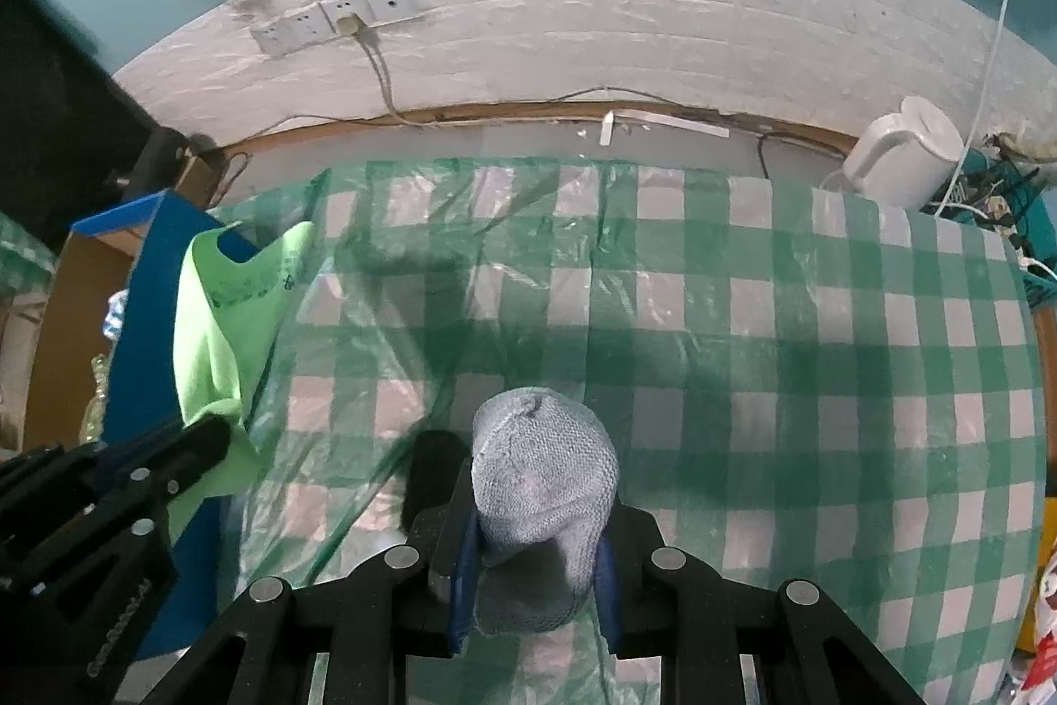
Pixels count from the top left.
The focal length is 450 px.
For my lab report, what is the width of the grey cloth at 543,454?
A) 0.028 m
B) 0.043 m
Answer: A)
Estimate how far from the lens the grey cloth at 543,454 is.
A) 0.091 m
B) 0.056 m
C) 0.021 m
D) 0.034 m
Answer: A)
